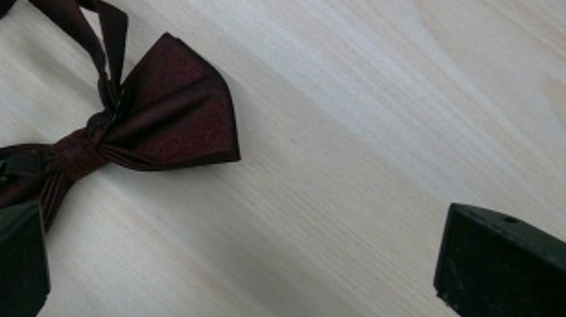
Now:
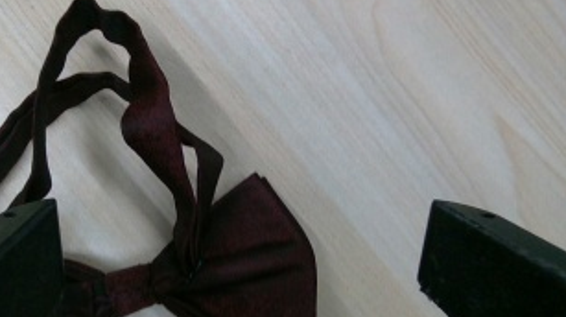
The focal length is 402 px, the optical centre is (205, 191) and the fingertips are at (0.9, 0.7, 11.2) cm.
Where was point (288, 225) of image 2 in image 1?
[201, 67]
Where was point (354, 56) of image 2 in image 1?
out of view
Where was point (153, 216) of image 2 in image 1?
[89, 94]
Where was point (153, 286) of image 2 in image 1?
[90, 138]
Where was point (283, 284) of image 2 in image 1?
[201, 114]
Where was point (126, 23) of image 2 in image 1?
out of view
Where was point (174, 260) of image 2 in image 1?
[103, 114]
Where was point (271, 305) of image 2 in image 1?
[195, 133]
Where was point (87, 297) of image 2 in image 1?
[36, 159]
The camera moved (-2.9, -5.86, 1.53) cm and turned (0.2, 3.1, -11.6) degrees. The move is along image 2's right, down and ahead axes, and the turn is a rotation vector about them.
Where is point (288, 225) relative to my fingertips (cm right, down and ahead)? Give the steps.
Match in image 1: (201, 67)
Lens distortion: small
Without the rotation = (201, 67) rotated by (-0.2, -3.1, 11.6) degrees = (204, 68)
Shift in y = 68 - 225 = -157 px
Pixels from centre = 68 - 191 = -123 px
Depth = (focal length * move down - pixels from centre * move ahead) / shift = (402 * (-5.86) - (-123) * 1.53) / (-157) = (-2355.72 - (-188.19)) / (-157) = -2167.53 / (-157) = 13.8 cm
Right of the camera = (x - centre x) * depth / focal length = (288 - 205) * 13.8 / 402 = 2.8 cm
Down from the camera = (y - centre y) * depth / focal length = (225 - 191) * 13.8 / 402 = 1.2 cm
From the fingertips = (right, down, depth) - fingertips = (2.8, 1.2, 13.8) - (0.9, 0.7, 11.2) = (1.9, 0.5, 2.6) cm
Between the fingers? no
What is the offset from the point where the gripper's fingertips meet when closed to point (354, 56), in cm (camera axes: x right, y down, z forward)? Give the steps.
Match in image 1: out of view, so can't triangulate
Depth by eye ≈ 15.1 cm
Right of the camera = (x - centre x) * depth / focal length = (354 - 205) * 15.1 / 402 = 5.6 cm
Down from the camera = (y - centre y) * depth / focal length = (56 - 191) * 15.1 / 402 = -5.1 cm
From the fingertips = (right, down, depth) - fingertips = (5.6, -5.1, 15.1) - (0.9, 0.7, 11.2) = (4.7, -5.8, 3.9) cm
Between the fingers? no
